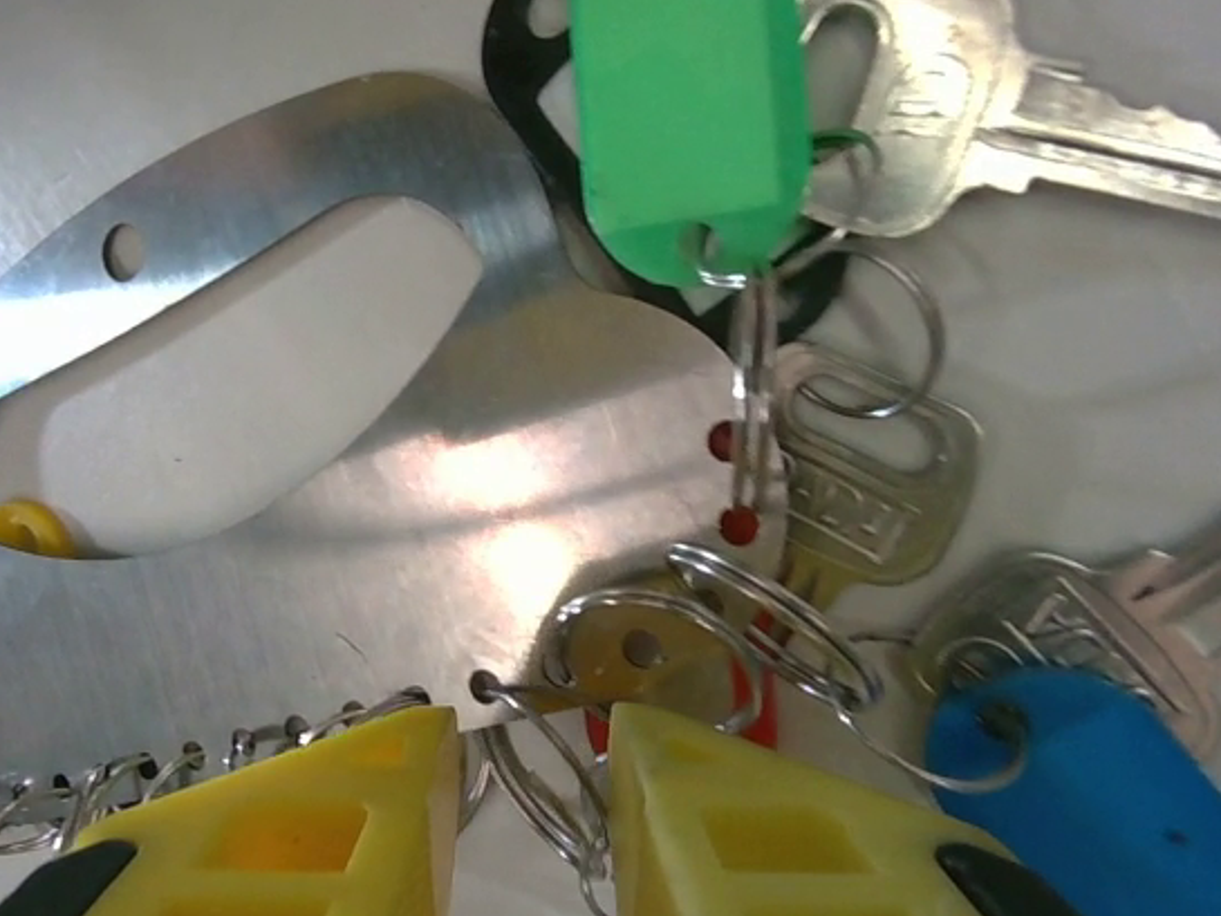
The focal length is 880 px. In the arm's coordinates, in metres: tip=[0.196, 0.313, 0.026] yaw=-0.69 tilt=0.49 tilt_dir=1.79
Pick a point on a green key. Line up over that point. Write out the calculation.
Green key: pixel (688, 54)
Going straight down, the gripper lands at: (559, 717)
Error right in the image ~ 0.012 m
Error up in the image ~ 0.071 m
Image right, in the arm's axes = (cos(yaw), sin(yaw)) = (cos(-0.69), sin(-0.69)) = (0.771, -0.637)
Image up, in the arm's axes = (-sin(yaw), cos(yaw)) = (0.637, 0.771)
Move = error right * image right + error up * image up = 0.012 * (0.771, -0.637) + 0.071 * (0.637, 0.771) = (0.054, 0.047) m
Target = tip + move = (0.196, 0.313) + (0.054, 0.047) = (0.250, 0.360) m
Distance to move = sqrt(0.054**2 + 0.047**2) = 0.072 m
Lined up before the move (within 0.02 m)? 0.072 >= 0.02, so no
